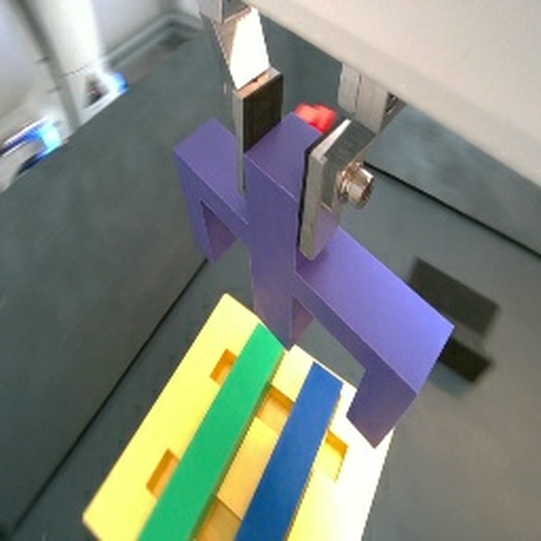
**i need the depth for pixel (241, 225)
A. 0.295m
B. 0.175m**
B. 0.175m

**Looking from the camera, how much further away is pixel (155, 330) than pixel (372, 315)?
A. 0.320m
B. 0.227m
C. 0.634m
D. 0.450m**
A. 0.320m

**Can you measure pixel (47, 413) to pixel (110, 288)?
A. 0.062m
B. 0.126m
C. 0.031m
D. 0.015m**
B. 0.126m

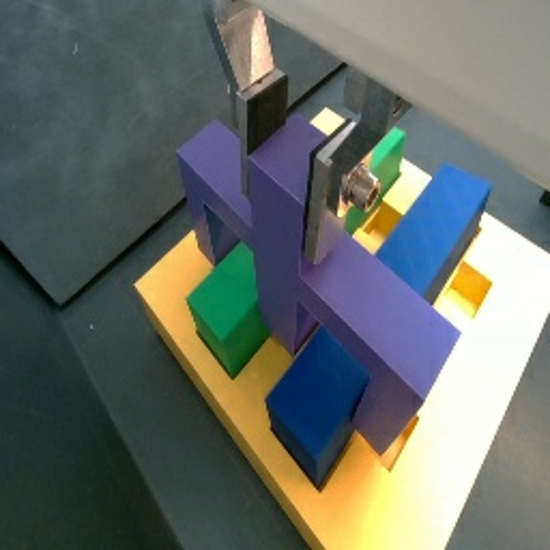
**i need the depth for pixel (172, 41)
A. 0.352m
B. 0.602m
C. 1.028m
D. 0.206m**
A. 0.352m

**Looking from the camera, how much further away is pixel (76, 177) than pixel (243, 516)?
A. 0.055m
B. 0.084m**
B. 0.084m

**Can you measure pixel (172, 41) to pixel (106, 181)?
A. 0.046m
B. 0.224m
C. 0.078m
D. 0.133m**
D. 0.133m

